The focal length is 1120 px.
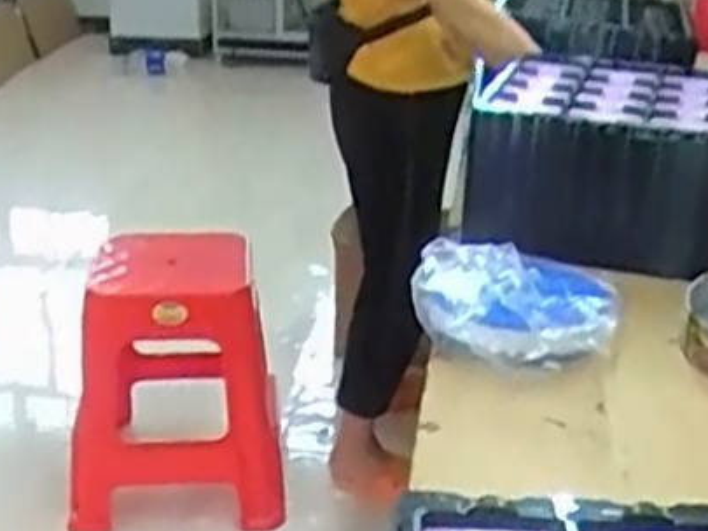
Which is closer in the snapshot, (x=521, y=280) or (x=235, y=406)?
(x=521, y=280)

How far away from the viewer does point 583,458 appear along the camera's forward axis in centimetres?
103.7

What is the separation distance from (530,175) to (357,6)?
21.82 inches

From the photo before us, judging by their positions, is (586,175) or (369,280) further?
(369,280)

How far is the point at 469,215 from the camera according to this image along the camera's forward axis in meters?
1.510

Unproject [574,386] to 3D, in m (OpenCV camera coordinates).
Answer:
(0.225, 0.124, 1.147)

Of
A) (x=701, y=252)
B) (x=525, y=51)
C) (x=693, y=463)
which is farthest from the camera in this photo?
(x=525, y=51)

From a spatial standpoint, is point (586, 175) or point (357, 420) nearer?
point (586, 175)

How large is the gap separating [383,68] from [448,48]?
112mm

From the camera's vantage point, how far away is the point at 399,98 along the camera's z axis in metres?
1.973

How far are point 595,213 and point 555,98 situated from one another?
6.53 inches

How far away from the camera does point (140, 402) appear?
2224 millimetres

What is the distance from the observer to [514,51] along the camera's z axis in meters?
1.689

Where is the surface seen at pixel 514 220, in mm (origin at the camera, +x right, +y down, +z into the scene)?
(215, -60, 1503)

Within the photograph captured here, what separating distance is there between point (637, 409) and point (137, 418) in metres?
1.355

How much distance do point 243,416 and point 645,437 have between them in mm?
1314

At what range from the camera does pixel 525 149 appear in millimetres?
1451

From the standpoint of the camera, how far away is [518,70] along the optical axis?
159.7cm

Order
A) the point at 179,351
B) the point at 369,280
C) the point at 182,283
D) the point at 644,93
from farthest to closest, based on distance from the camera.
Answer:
the point at 369,280 > the point at 179,351 > the point at 182,283 > the point at 644,93

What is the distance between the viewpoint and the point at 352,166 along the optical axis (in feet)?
7.027

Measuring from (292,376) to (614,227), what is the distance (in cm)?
153.5

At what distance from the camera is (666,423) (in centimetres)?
108.1

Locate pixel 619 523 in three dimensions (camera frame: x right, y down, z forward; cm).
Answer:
(17.8, 17.3, 75.0)
